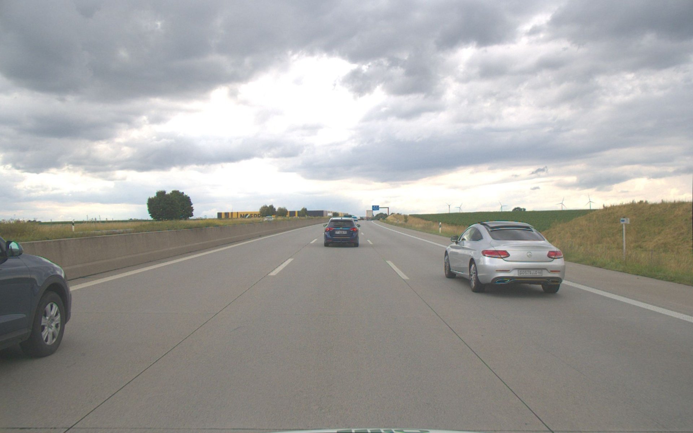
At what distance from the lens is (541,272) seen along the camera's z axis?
992cm

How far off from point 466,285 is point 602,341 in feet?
19.7

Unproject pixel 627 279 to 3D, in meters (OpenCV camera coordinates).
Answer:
(6.92, 1.60, 14.66)

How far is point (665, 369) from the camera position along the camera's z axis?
594cm

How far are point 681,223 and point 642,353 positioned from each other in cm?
4709

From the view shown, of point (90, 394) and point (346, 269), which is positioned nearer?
point (90, 394)

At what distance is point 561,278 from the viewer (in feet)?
33.0

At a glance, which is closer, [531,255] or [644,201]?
[531,255]

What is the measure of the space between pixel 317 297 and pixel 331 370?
5.24m

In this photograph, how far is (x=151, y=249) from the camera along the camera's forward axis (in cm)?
1938

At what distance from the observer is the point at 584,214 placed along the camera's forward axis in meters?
69.1

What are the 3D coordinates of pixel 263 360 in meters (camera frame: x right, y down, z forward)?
(-0.94, 1.48, 6.14)

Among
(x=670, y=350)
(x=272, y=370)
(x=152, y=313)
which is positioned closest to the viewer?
(x=272, y=370)

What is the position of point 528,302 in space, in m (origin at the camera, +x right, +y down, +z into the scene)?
(3.18, 1.55, 10.50)

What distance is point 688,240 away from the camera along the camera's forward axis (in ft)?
143

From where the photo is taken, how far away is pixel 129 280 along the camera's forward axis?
1364cm

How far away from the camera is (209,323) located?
839 cm

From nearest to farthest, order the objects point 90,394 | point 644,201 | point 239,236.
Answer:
point 90,394 < point 239,236 < point 644,201

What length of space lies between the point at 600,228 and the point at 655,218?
641cm

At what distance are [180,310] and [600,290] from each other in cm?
864

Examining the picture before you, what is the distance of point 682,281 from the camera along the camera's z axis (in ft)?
46.7

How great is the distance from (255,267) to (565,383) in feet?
42.1

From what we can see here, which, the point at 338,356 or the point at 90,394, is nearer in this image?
the point at 90,394
